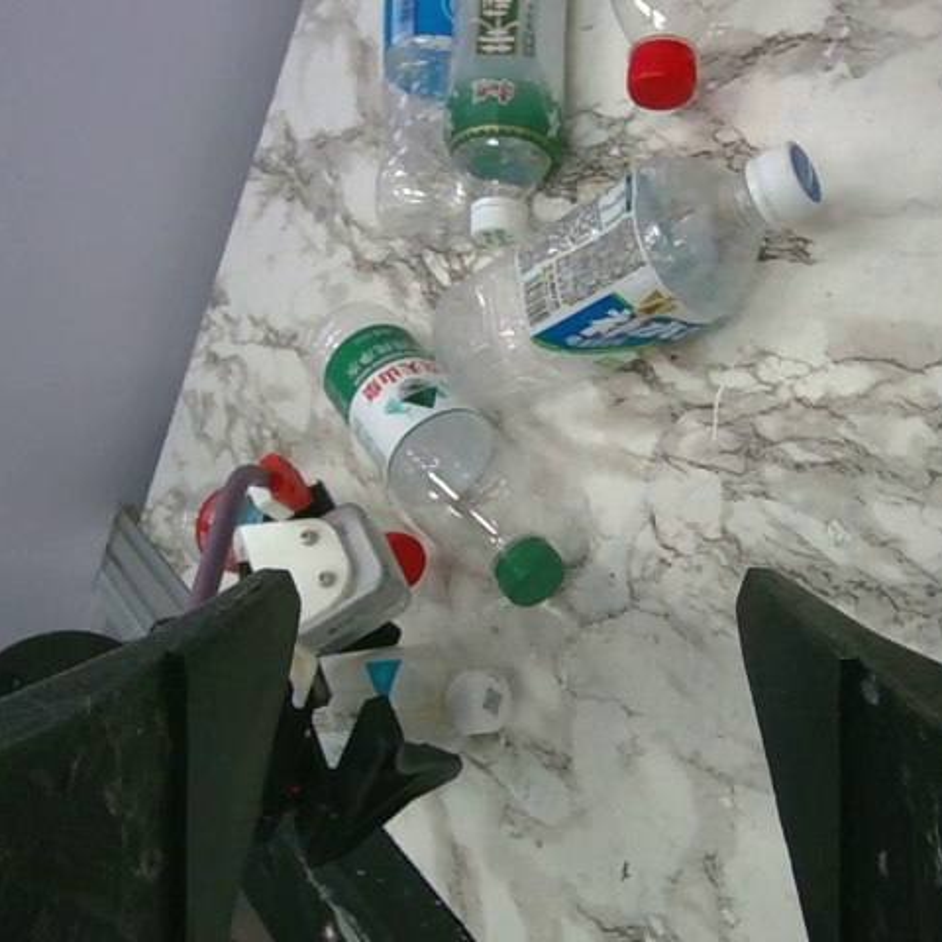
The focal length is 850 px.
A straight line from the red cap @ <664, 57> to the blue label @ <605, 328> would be 12.7 cm long.
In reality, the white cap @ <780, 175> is 2.6 cm wide.
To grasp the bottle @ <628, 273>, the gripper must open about 6.9 cm.
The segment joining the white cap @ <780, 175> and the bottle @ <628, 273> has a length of 6.9 cm.
